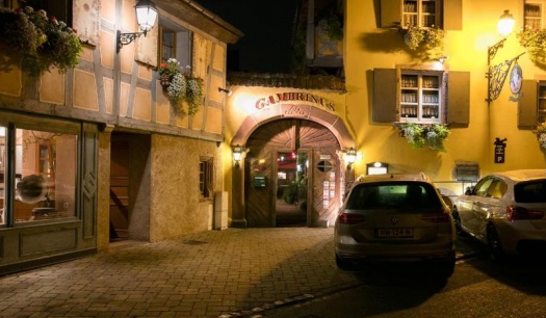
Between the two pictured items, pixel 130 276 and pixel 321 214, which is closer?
pixel 130 276

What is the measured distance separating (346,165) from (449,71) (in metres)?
4.20

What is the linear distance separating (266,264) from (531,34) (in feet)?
35.8

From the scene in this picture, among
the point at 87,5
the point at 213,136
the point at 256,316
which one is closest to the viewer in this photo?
the point at 256,316

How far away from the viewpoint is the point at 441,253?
273 inches

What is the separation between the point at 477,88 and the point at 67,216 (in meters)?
11.6

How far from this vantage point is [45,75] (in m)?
8.40

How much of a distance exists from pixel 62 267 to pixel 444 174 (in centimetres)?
1041

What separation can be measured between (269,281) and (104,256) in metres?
3.75

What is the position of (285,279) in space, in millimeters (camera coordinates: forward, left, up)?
(7725, -201, -1910)

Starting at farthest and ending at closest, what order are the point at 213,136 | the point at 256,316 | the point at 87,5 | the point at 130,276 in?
the point at 213,136 → the point at 87,5 → the point at 130,276 → the point at 256,316

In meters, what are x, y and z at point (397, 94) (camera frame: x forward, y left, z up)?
(14.13, -3.64, 1.90)

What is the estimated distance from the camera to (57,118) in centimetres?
884

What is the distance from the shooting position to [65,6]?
8.89 m

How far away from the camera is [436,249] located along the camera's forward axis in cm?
691

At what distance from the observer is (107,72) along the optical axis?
977cm

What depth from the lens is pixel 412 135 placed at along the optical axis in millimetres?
13741

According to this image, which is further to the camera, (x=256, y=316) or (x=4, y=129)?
(x=4, y=129)

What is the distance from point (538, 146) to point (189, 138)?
33.7ft

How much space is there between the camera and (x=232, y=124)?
14020mm

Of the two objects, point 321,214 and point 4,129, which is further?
point 321,214

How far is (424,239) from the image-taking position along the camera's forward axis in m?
6.94

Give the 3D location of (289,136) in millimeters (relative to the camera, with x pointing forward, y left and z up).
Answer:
(14228, -491, 648)
